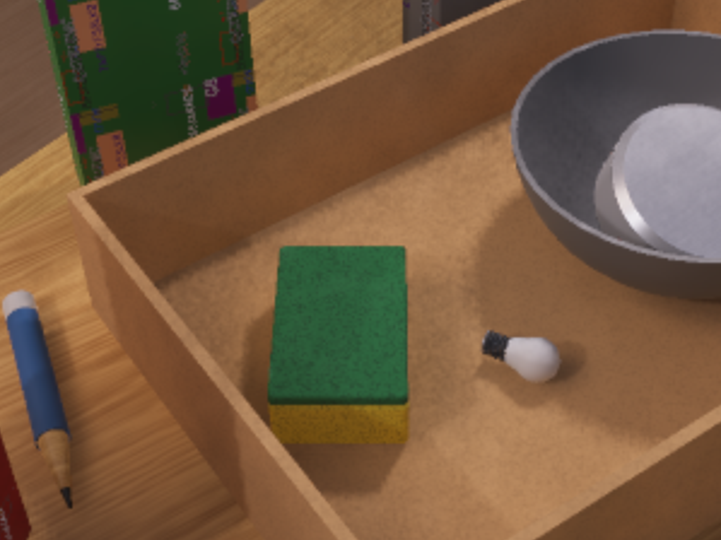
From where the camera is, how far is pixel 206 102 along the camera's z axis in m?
0.69

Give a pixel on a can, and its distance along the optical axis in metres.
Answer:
[695,186], 0.627 metres

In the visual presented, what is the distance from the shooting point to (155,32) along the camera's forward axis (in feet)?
2.14

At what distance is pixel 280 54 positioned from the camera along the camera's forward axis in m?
0.82

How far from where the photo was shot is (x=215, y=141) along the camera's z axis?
64.7cm
